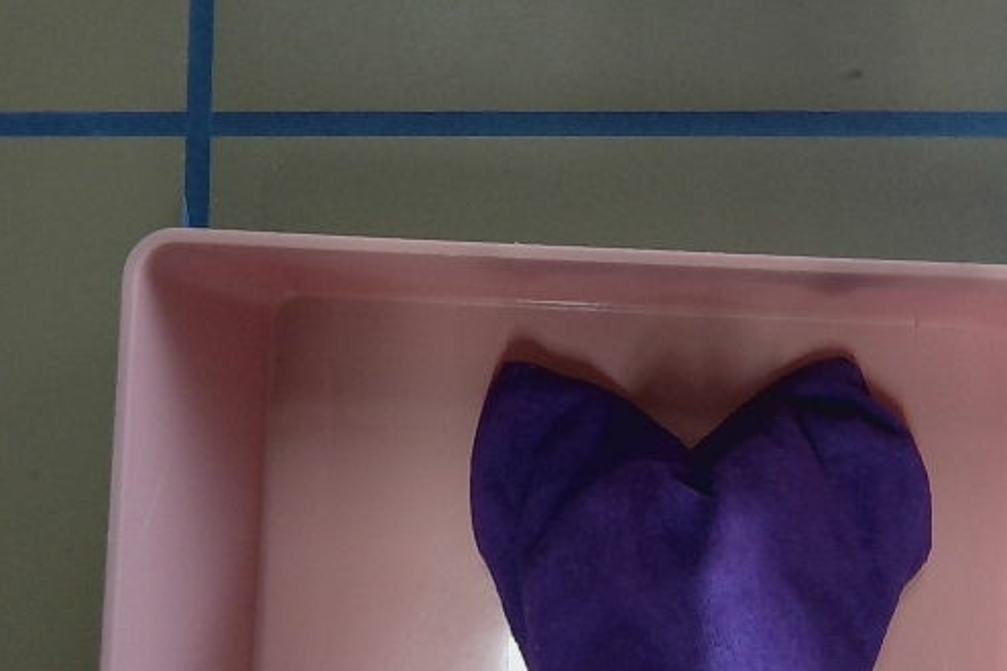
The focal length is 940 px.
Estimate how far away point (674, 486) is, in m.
0.304
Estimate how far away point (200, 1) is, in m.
0.380
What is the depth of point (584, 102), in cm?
37.6
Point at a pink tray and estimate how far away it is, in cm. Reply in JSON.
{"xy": [308, 661], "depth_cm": 36.6}
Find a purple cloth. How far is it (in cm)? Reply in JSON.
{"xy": [700, 594], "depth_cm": 28.0}
